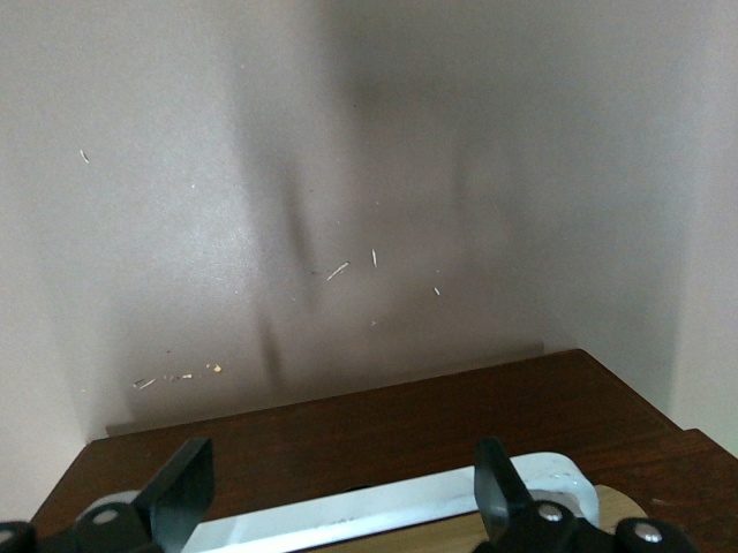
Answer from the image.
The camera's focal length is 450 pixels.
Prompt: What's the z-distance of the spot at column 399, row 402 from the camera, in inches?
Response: 11.0

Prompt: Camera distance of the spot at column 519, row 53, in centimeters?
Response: 25.2

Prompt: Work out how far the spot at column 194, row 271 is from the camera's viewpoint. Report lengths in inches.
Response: 10.4

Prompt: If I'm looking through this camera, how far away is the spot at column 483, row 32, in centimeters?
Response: 24.5

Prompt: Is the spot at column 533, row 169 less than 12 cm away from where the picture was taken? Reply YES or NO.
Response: NO

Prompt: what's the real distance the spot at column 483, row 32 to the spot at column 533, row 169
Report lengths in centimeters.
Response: 8.4

